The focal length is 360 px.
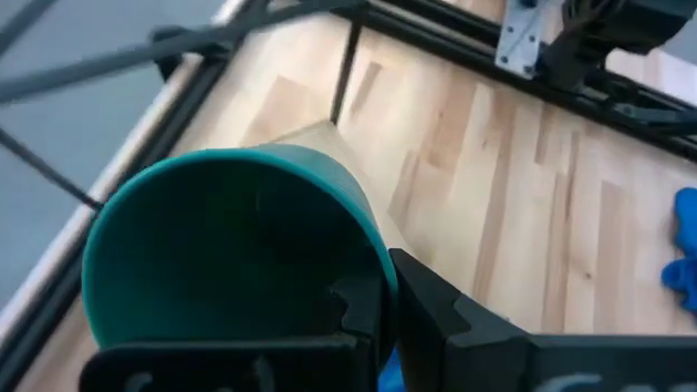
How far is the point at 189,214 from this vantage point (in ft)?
0.409

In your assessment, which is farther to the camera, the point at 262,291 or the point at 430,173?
the point at 430,173

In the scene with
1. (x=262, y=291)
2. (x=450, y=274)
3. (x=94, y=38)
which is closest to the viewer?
(x=262, y=291)

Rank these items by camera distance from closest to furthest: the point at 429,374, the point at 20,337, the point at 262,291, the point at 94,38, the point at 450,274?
the point at 429,374, the point at 262,291, the point at 20,337, the point at 450,274, the point at 94,38

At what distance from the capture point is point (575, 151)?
0.430 meters

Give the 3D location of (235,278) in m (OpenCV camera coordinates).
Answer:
(-0.046, 0.034, 0.146)

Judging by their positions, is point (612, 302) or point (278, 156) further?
point (612, 302)

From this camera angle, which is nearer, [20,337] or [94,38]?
[20,337]

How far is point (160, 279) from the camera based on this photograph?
116 mm

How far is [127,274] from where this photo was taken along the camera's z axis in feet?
0.339

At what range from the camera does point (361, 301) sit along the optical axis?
6.9 cm

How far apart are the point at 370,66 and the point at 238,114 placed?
164mm

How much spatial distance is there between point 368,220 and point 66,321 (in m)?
0.309

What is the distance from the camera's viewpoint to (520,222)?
381 millimetres

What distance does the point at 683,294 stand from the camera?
15.00 inches

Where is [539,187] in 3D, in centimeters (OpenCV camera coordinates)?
(21.6, -0.9, 40.2)

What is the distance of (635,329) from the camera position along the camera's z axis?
14.09 inches

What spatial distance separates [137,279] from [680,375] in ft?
0.396

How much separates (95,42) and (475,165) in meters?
1.506

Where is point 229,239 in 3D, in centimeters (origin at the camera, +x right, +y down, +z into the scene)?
(-4.9, 1.8, 14.9)

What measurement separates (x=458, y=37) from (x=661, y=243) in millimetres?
339

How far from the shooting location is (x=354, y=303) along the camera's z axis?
2.71 inches

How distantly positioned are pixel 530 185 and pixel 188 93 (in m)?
0.376
